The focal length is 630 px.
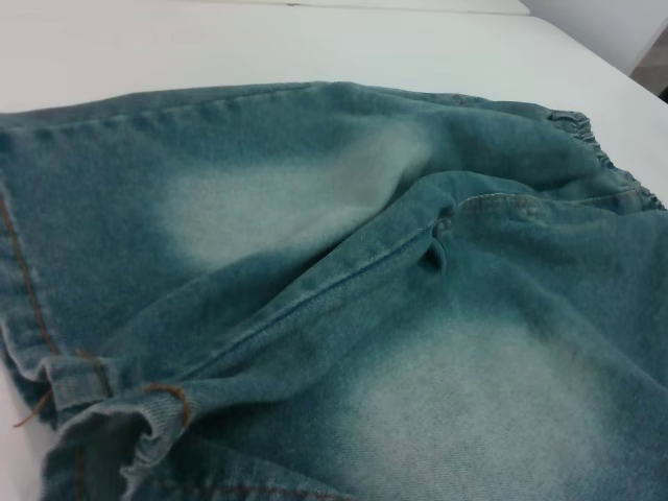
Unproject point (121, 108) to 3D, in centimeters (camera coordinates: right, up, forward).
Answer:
(-11.3, 8.1, 35.3)

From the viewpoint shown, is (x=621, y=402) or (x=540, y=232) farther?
(x=540, y=232)

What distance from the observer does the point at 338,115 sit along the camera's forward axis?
429 mm

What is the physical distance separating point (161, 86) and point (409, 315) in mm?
211

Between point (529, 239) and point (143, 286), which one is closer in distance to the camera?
point (143, 286)

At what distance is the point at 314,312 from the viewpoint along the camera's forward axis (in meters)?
0.27

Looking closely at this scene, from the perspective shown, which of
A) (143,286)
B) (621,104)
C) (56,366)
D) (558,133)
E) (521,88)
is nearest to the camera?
(56,366)

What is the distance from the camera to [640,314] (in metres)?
0.39

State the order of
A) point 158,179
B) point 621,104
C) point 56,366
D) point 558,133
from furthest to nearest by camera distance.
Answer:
point 621,104 → point 558,133 → point 158,179 → point 56,366

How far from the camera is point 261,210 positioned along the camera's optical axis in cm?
34.1

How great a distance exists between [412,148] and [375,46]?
238 mm

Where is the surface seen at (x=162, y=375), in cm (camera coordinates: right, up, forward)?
(-5.8, -4.2, 22.3)

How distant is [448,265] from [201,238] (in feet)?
0.46

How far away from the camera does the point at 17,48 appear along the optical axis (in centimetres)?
36.6

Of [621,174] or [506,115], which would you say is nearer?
[506,115]

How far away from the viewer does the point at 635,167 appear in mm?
606

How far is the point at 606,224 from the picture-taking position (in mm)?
421

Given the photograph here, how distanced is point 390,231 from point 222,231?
0.08m

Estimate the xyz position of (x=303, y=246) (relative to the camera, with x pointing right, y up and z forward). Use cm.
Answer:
(-1.1, 0.3, 30.0)

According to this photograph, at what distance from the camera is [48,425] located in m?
0.22

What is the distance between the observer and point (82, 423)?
0.19 meters

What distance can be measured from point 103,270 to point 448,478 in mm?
167

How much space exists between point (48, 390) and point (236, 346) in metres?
0.07
